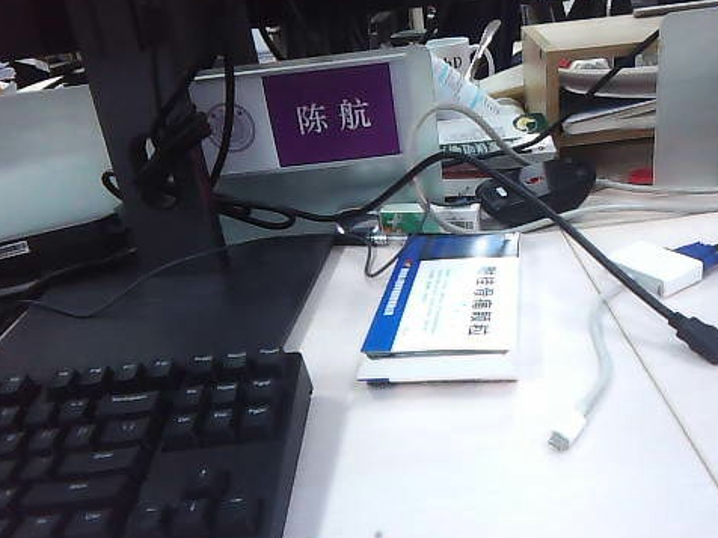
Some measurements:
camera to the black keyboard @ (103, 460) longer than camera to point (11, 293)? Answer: no
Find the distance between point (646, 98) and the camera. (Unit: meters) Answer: about 0.63 m
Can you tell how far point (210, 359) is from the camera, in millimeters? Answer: about 386 mm
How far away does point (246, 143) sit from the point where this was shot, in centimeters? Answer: about 61 cm
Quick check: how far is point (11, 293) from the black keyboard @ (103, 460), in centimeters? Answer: about 33 cm
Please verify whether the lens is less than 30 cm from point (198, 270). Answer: no
